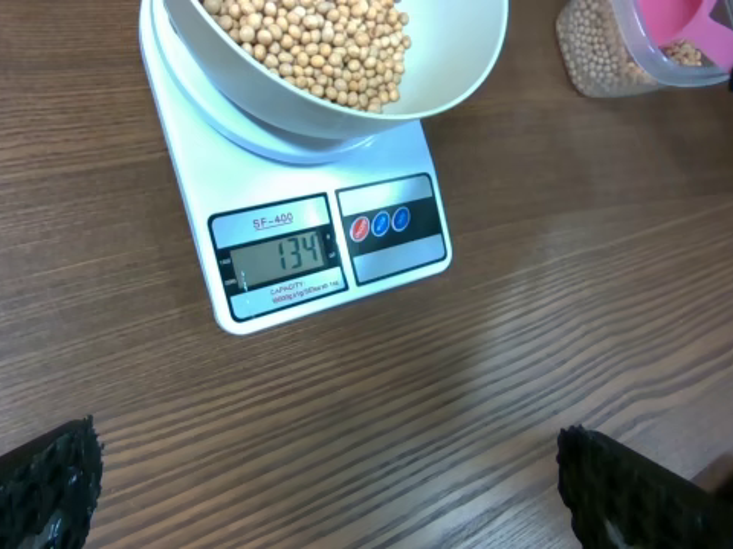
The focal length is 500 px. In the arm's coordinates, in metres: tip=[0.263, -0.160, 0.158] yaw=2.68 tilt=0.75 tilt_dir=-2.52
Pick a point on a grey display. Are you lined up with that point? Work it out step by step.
Grey display: pixel (281, 258)
Spot straight below the gripper: (203, 399)
Gap right in the image ≈ 0.033 m
Gap up in the image ≈ 0.072 m
Image right, in the arm's axes = (cos(yaw), sin(yaw)) = (cos(2.68), sin(2.68)) = (-0.895, 0.445)
Image up, in the arm's axes = (-sin(yaw), cos(yaw)) = (-0.445, -0.895)
Move = gap right * image right + gap up * image up = 0.033 * (-0.895, 0.445) + 0.072 * (-0.445, -0.895) = (-0.062, -0.050) m
Target = tip + move = (0.263, -0.160) + (-0.062, -0.050) = (0.201, -0.210) m
Length of the move = sqrt((-0.062)^2 + (-0.050)^2) = 0.080 m
Lined up (within 0.02 m)? 0.080 >= 0.02, so no
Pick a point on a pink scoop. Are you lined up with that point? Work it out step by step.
Pink scoop: pixel (701, 31)
Spot straight below the gripper: (203, 399)
Gap right in the image ≈ 0.303 m
Gap up in the image ≈ 0.244 m
Image right, in the arm's axes = (cos(yaw), sin(yaw)) = (cos(2.68), sin(2.68)) = (-0.895, 0.445)
Image up, in the arm's axes = (-sin(yaw), cos(yaw)) = (-0.445, -0.895)
Move = gap right * image right + gap up * image up = 0.303 * (-0.895, 0.445) + 0.244 * (-0.445, -0.895) = (-0.380, -0.084) m
Target = tip + move = (0.263, -0.160) + (-0.380, -0.084) = (-0.117, -0.244) m
Length of the move = sqrt((-0.380)^2 + (-0.084)^2) = 0.389 m
Lined up (within 0.02 m)? 0.389 >= 0.02, so no
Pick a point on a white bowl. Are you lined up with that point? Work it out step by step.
White bowl: pixel (457, 29)
Spot straight below the gripper: (203, 399)
Gap right in the image ≈ 0.107 m
Gap up in the image ≈ 0.191 m
Image right, in the arm's axes = (cos(yaw), sin(yaw)) = (cos(2.68), sin(2.68)) = (-0.895, 0.445)
Image up, in the arm's axes = (-sin(yaw), cos(yaw)) = (-0.445, -0.895)
Move = gap right * image right + gap up * image up = 0.107 * (-0.895, 0.445) + 0.191 * (-0.445, -0.895) = (-0.181, -0.123) m
Target = tip + move = (0.263, -0.160) + (-0.181, -0.123) = (0.082, -0.283) m
Length of the move = sqrt((-0.181)^2 + (-0.123)^2) = 0.219 m
Lined up (within 0.02 m)? 0.219 >= 0.02, so no
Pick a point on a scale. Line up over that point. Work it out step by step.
Scale: pixel (318, 215)
Spot straight below the gripper: (203, 399)
Gap right in the image ≈ 0.053 m
Gap up in the image ≈ 0.098 m
Image right, in the arm's axes = (cos(yaw), sin(yaw)) = (cos(2.68), sin(2.68)) = (-0.895, 0.445)
Image up, in the arm's axes = (-sin(yaw), cos(yaw)) = (-0.445, -0.895)
Move = gap right * image right + gap up * image up = 0.053 * (-0.895, 0.445) + 0.098 * (-0.445, -0.895) = (-0.091, -0.064) m
Target = tip + move = (0.263, -0.160) + (-0.091, -0.064) = (0.172, -0.224) m
Length of the move = sqrt((-0.091)^2 + (-0.064)^2) = 0.111 m
Lined up before moving (within 0.02 m)? 0.111 >= 0.02, so no
